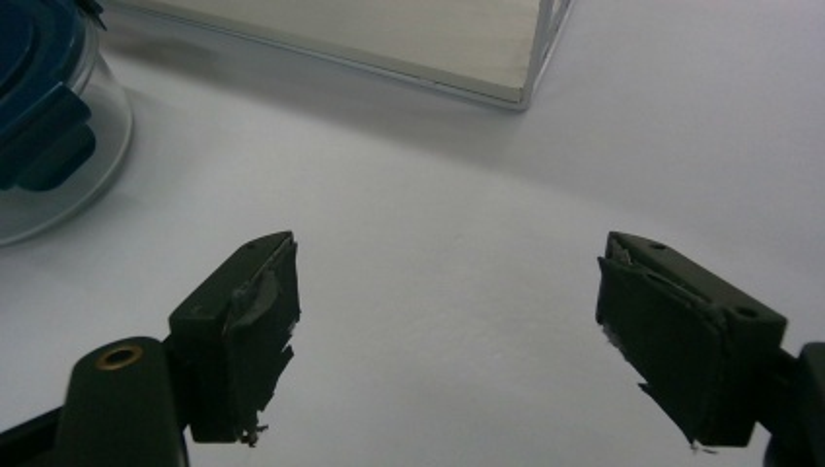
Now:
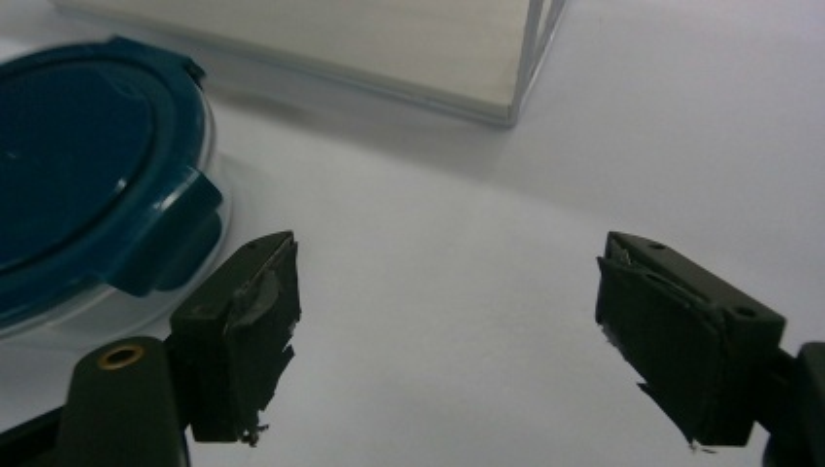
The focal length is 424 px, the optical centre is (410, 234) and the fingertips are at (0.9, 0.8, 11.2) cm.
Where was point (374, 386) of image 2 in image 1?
[375, 383]
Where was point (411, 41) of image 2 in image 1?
[417, 22]
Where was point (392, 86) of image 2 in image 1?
[396, 69]
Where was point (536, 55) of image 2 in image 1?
[549, 36]
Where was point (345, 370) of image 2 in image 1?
[344, 367]
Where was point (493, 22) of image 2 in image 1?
[505, 1]
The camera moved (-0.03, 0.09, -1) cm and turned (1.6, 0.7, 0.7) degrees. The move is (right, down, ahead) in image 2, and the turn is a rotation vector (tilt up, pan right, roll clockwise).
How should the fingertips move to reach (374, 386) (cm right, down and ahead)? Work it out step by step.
Match in image 1: (375, 383)
Lens distortion: small
Corrected for the turn = (375, 383) rotated by (-1.6, -0.7, -0.7) degrees = (371, 397)
Shift in y = 397 − 386 = 11 px
Pixels from centre = 397 − 234 = 163 px
Depth = (focal length × move down − pixels from centre × move ahead) ÷ shift = (424 × 0.09 − 163 × (-1)) ÷ 11 = (38.16 − (-163)) ÷ 11 = 201.16 ÷ 11 = 18.3 cm
Right of the camera = (x − centre x) × depth ÷ focal length = (374 − 410) × 18.3 ÷ 424 = -1.6 cm
Down from the camera = (y − centre y) × depth ÷ focal length = (386 − 234) × 18.3 ÷ 424 = 6.6 cm
From the fingertips = (right, down, depth) − fingertips = (-1.6, 6.6, 18.3) − (0.9, 0.8, 11.2) = (-2.5, 5.8, 7.1) cm
Between the fingers? no
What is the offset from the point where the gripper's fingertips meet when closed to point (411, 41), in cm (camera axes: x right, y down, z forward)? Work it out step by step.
Match in image 1: (417, 22)
Lens distortion: small
Corrected for the turn = (417, 22) rotated by (-1.6, -0.7, -0.7) degrees = (409, 37)
Shift in y = 37 − 41 = -4 px, too small to triangulate
Depth by eye ≈ 26.9 cm
Right of the camera = (x − centre x) × depth ÷ focal length = (411 − 410) × 26.9 ÷ 424 = 0.1 cm
Down from the camera = (y − centre y) × depth ÷ focal length = (41 − 234) × 26.9 ÷ 424 = -12.2 cm
From the fingertips = (right, down, depth) − fingertips = (0.1, -12.2, 26.9) − (0.9, 0.8, 11.2) = (-0.8, -13.0, 15.7) cm
Between the fingers? no
